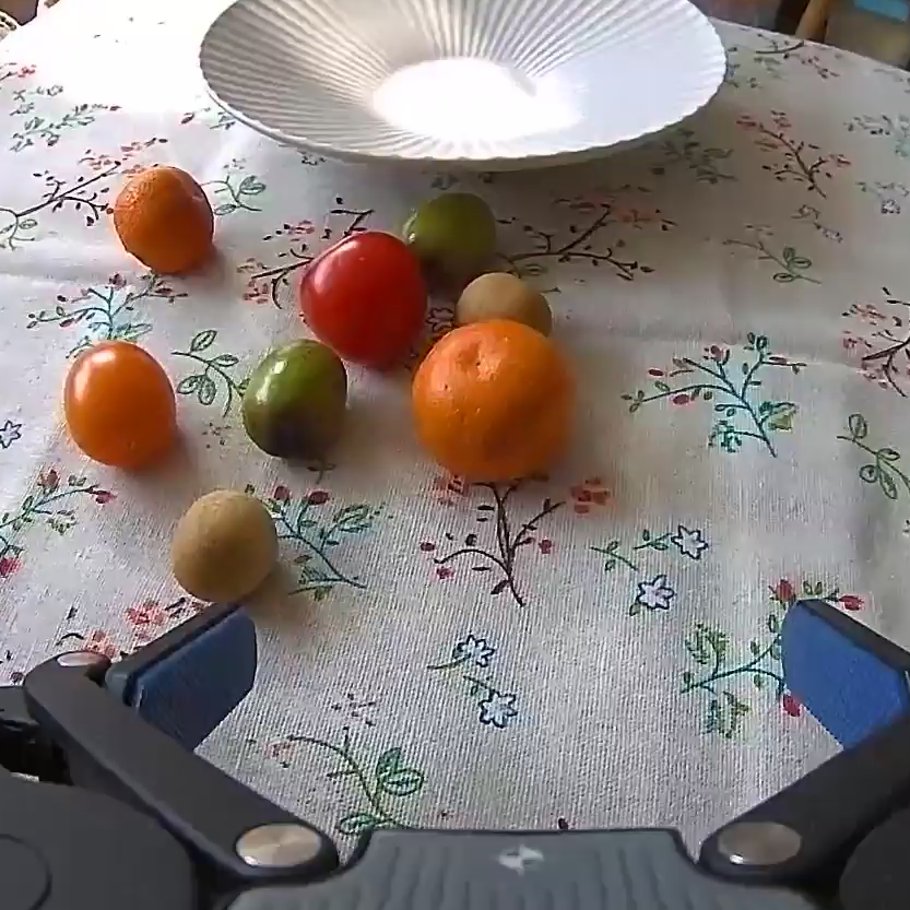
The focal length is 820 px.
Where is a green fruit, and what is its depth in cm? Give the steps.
Position in the image: (296, 392)
Edges: (285, 456), (305, 340)
Span in pixels = sqrt((305 - 285)^2 + (456 - 340)^2) = 118 px
Real span: about 3.1 cm
Distance from the camera = focal length * real span / span in pixels = 820 * 3.1 / 118 = 21.5 cm
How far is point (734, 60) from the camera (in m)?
0.372
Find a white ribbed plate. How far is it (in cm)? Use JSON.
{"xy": [455, 47], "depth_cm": 34.6}
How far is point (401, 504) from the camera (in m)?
0.207
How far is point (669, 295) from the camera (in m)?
0.258
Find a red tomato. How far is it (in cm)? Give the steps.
Position in the image: (363, 288)
Edges: (323, 252), (414, 344)
Span in pixels = sqrt((414 - 323)^2 + (344 - 252)^2) = 129 px
Real span: about 3.7 cm
Distance from the camera = focal length * real span / span in pixels = 820 * 3.7 / 129 = 23.5 cm
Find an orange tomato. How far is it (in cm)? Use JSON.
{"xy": [120, 412], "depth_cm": 19.5}
